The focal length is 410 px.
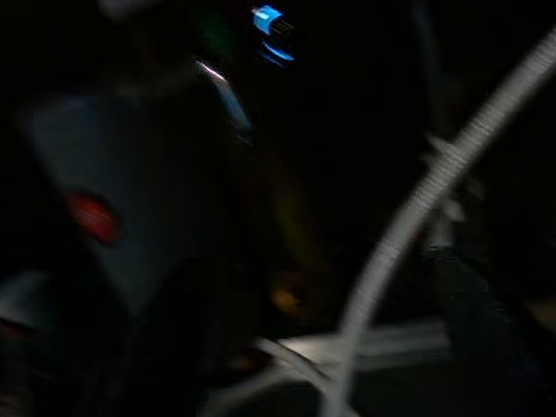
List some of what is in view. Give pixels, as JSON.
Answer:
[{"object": "hose", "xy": [415, 219]}]

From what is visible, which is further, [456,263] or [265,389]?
[265,389]

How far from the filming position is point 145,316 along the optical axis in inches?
3.02

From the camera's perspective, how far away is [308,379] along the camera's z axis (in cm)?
38.1

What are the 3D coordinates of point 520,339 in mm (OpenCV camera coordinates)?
(41, 22, 68)

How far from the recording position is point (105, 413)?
0.06 meters

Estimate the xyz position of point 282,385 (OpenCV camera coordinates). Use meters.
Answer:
(0.004, 0.166, 0.386)

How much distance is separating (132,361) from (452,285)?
68 mm

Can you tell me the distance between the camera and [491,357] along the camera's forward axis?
0.07m

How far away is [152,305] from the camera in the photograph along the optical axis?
80mm

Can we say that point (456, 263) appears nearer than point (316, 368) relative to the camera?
Yes

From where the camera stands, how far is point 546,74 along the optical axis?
19.6cm

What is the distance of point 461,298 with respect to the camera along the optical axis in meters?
0.09

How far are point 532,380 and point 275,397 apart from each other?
0.35 metres

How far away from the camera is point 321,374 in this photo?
0.38 m
